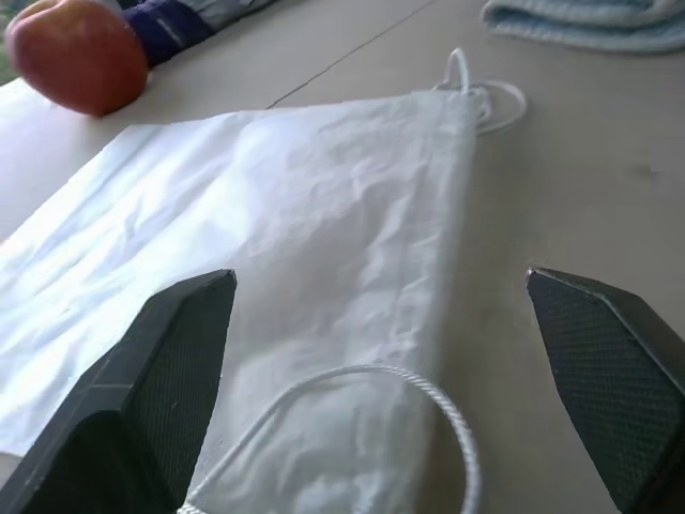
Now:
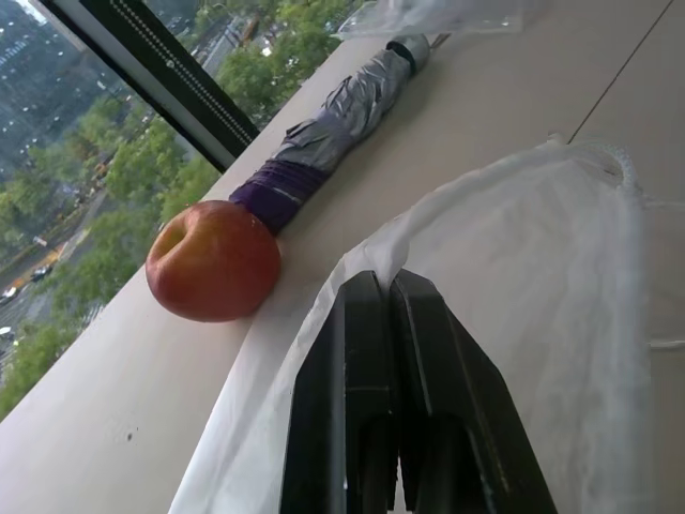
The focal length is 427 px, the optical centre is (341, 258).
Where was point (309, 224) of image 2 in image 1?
[182, 64]
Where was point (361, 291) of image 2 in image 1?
on the gripper
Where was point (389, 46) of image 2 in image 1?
out of view
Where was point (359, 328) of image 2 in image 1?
on the gripper
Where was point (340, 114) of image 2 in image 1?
out of view
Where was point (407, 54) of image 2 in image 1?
out of view
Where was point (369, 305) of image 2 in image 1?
on the gripper
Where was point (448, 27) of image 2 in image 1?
out of view
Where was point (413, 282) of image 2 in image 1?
on the gripper
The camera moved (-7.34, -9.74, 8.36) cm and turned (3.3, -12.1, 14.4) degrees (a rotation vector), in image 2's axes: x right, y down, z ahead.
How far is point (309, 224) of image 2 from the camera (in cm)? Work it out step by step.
Same point in image 1: (182, 64)
Lens distortion: small
Corrected for the turn = (182, 64) rotated by (-3.3, 12.1, -14.4) degrees = (244, 134)
Parallax in y = 134 - 224 = -90 px
Pixels from centre = 134 - 258 = -124 px
Depth = (focal length * move down - pixels from centre * move ahead) / parallax = (427 * (-9.74) - (-124) * 8.36) / (-90) = (-4158.98 - (-1036.64)) / (-90) = -3122.34 / (-90) = 34.7 cm
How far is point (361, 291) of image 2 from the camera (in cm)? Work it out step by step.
Same point in image 1: it moves with the camera, so can't triangulate
Estimated depth ≈ 8.2 cm
